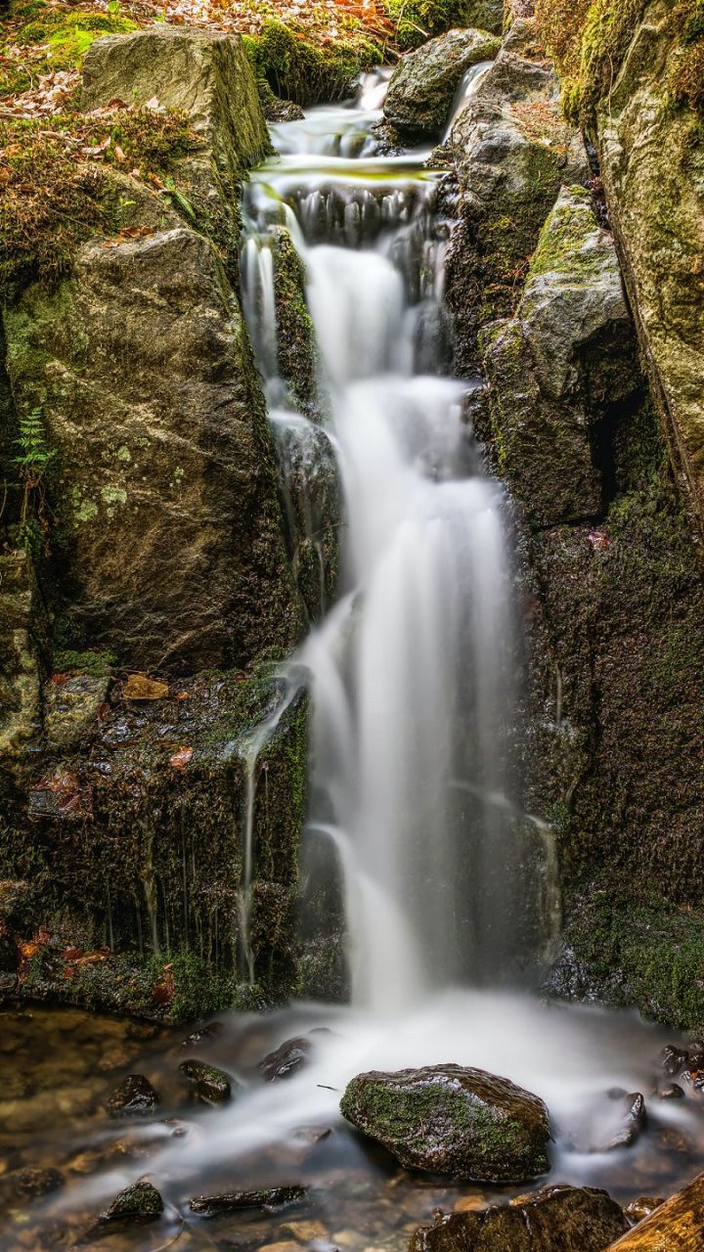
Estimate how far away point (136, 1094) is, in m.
3.350
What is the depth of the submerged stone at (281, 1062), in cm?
360.0
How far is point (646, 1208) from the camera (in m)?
2.799
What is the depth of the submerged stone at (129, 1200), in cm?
278.9
